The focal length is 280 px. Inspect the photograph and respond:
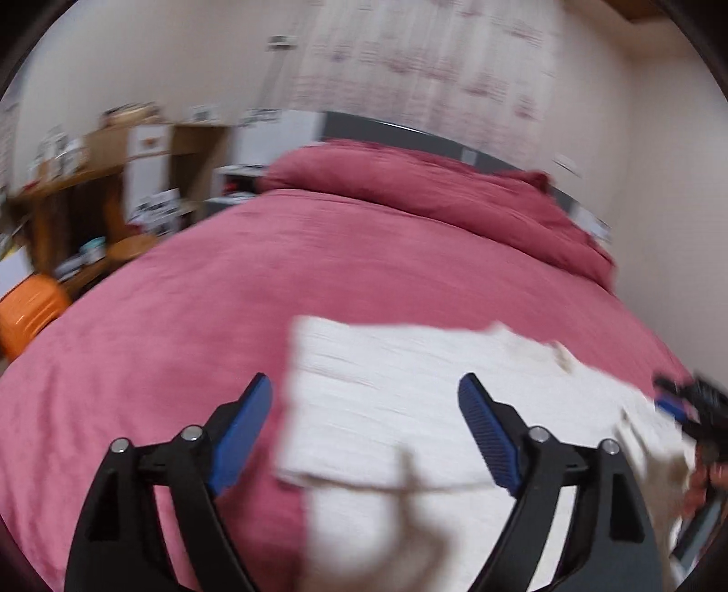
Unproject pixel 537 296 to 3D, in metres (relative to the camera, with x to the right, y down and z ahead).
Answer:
(0.390, -0.019, 0.540)

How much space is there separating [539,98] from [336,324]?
2.12 metres

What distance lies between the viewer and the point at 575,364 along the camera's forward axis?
294 millimetres

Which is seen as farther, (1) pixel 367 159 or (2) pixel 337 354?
(1) pixel 367 159

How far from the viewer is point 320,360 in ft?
0.72

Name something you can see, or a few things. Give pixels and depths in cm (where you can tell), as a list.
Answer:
- orange stool (27, 313)
- red bedspread (191, 318): 24.0 cm
- rolled red duvet (432, 191): 93.0 cm

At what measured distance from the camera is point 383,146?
141.6 cm

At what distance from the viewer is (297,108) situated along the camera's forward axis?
4.624 ft

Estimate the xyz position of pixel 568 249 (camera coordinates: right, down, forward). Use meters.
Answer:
(0.906, -0.246, 0.976)

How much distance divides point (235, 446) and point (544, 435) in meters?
0.10

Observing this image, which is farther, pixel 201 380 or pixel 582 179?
pixel 582 179

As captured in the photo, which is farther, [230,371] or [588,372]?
[588,372]

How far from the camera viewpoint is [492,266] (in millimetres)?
633

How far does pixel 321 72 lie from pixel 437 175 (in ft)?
3.53

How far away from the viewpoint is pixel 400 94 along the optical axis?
1.34 m

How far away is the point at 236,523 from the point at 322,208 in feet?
2.33

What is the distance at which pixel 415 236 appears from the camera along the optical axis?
26.21 inches

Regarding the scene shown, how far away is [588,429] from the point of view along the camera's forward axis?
0.20 meters
